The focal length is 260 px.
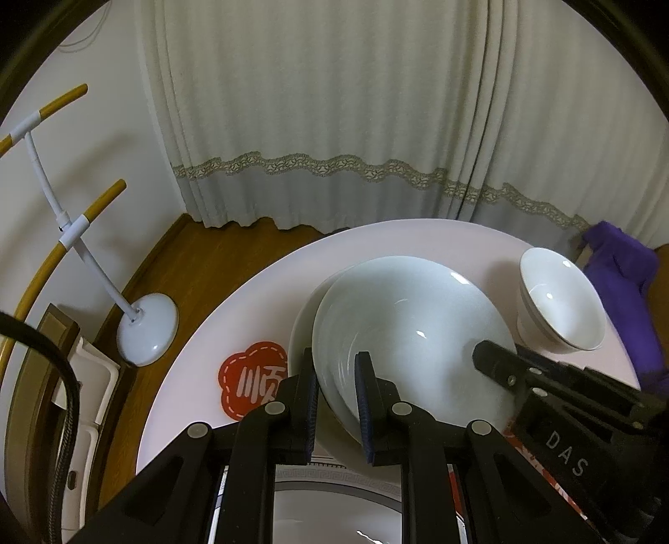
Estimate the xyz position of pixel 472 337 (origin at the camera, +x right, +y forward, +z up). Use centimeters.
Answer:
(9.9, 16.5, -3.4)

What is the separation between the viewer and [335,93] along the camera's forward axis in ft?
2.491

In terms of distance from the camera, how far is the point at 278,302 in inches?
8.90

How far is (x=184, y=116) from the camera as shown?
0.868 m

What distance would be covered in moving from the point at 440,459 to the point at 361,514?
120 millimetres

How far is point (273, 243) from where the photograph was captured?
1381mm

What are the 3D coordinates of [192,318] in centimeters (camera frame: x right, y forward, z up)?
(-64.3, 109.3, -13.8)

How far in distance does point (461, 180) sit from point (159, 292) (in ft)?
4.970

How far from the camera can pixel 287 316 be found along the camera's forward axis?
0.217m

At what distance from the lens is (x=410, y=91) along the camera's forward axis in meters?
0.685

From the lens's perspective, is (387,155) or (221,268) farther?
(221,268)

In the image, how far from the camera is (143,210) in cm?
115.6

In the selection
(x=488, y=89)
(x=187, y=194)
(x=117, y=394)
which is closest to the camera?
(x=488, y=89)

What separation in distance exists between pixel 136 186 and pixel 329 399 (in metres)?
1.528

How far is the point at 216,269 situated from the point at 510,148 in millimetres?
1424

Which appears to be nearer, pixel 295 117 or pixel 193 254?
pixel 295 117

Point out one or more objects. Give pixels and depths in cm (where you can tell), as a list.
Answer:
- cream curtain (335, 126): 87.5 cm
- red flower-shaped sticker (251, 379)
- round pink counter (234, 318): 21.6 cm

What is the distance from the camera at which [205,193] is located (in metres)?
1.226
